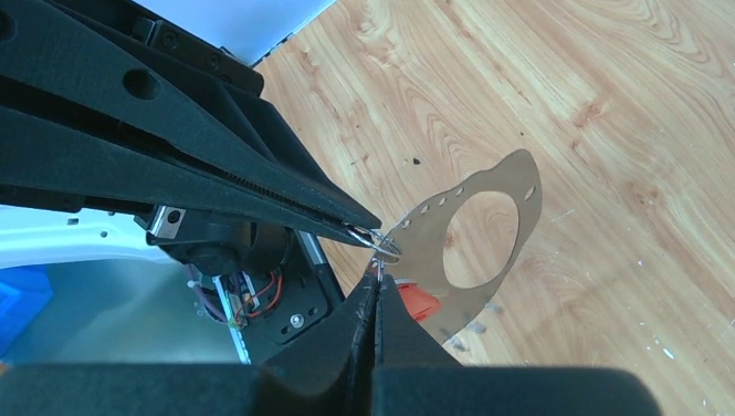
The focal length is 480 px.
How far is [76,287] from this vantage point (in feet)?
2.118

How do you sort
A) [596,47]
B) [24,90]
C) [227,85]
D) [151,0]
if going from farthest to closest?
[151,0], [596,47], [227,85], [24,90]

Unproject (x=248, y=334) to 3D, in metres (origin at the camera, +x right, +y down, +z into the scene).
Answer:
(-0.124, 0.133, 0.502)

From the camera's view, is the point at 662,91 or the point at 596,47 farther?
the point at 596,47

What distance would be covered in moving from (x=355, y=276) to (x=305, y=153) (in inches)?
12.13

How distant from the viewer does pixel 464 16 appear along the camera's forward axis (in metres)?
0.507

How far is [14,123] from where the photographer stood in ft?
0.413

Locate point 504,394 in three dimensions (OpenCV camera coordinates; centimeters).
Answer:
(0.9, 1.3, 3.1)

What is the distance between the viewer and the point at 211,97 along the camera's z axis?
17.1cm

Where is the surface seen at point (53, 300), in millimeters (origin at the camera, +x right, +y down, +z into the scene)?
(-421, 125, 658)

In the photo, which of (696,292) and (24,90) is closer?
(24,90)

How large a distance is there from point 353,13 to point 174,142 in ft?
1.604

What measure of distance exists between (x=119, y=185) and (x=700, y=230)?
38.9 centimetres

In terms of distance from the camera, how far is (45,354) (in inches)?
24.91

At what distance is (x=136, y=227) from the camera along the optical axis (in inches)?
15.34

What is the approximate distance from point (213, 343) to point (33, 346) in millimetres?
307

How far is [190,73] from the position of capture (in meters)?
0.167

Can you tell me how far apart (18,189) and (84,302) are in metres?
0.566

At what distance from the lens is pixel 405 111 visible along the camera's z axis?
0.504 metres

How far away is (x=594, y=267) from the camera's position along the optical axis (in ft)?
1.229

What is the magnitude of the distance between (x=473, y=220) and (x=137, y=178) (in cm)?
33.6

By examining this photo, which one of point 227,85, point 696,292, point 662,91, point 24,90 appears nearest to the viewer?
point 24,90

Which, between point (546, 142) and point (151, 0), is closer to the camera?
point (546, 142)
